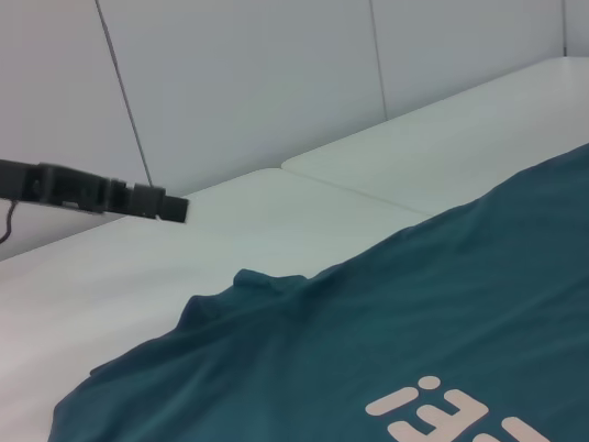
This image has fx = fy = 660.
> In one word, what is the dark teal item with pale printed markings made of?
Fabric
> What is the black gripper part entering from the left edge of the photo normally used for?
It is normally used for grasping and holding objects.
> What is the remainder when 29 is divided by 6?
The remainder is 5
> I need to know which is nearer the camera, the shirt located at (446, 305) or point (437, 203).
shirt located at (446, 305)
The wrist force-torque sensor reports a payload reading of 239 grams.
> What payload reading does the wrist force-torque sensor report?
The wrist force-torque sensor reports a payload of 239 grams.
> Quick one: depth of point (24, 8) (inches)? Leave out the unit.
30.8
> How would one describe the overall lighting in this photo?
Soft and fairly even
